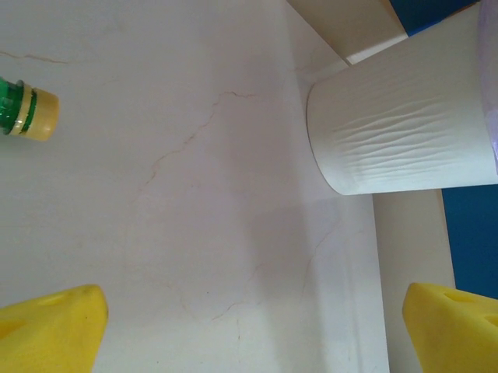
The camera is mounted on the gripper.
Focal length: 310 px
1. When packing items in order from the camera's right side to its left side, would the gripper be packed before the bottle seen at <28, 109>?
yes
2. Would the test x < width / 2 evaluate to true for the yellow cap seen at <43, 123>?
yes
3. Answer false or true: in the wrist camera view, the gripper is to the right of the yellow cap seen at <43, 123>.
true
